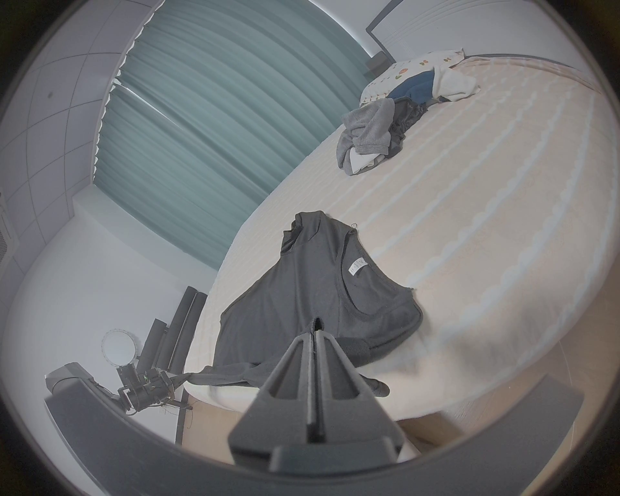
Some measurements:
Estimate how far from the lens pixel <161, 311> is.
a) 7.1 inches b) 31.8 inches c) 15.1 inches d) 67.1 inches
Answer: d
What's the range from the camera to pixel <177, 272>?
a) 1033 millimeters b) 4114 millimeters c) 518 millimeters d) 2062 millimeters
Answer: d
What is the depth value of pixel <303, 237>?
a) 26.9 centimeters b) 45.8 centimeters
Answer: b
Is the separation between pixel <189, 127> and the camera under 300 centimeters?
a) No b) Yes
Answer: b
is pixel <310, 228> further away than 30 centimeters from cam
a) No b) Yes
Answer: b
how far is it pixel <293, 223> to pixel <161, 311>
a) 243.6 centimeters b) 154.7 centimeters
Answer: a
